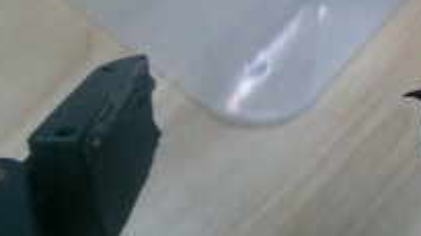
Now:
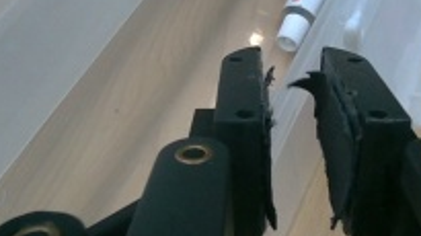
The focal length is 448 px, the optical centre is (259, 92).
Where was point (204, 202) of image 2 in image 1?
on the gripper
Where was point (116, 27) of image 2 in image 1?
out of view
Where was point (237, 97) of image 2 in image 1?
on the gripper
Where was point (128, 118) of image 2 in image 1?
out of view
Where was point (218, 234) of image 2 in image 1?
on the gripper
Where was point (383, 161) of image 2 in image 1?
on the gripper
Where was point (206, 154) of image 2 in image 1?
on the gripper
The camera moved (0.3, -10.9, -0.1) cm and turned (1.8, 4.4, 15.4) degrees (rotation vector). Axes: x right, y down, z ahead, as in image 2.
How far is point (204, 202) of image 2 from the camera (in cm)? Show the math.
Match in image 1: it moves with the camera, so can't triangulate
Depth by eye: about 6.3 cm
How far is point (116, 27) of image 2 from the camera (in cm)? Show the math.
Match in image 1: out of view, so can't triangulate
Depth by eye: about 28.5 cm
